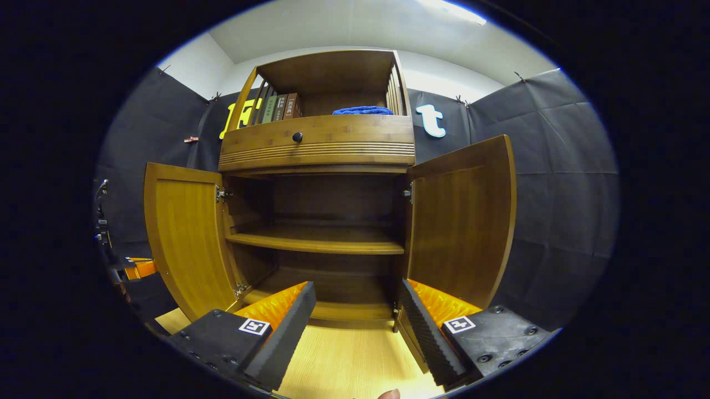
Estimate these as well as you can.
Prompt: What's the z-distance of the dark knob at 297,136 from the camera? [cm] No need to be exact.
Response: 38 cm

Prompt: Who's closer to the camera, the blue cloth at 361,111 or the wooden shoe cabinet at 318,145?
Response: the wooden shoe cabinet

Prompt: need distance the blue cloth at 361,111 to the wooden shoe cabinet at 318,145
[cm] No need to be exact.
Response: 22 cm

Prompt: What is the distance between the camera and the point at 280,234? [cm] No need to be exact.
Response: 56 cm

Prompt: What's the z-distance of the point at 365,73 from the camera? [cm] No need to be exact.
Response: 60 cm

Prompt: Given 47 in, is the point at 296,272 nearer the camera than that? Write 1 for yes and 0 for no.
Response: 1

